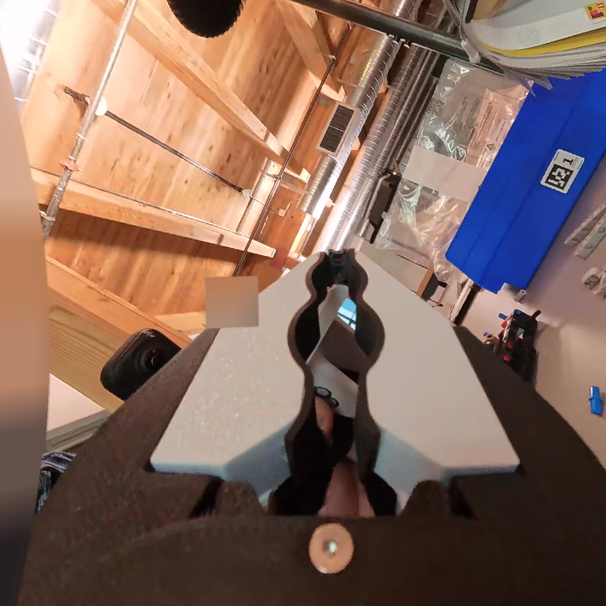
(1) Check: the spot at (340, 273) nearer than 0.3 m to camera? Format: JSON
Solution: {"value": true}
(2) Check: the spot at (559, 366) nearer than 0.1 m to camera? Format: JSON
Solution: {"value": false}
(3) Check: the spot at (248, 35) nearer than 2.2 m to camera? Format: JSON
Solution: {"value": false}
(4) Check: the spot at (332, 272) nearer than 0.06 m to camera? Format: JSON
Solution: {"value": false}
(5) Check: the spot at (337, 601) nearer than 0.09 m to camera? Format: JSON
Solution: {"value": true}
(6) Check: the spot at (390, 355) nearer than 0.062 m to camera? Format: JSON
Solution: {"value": false}
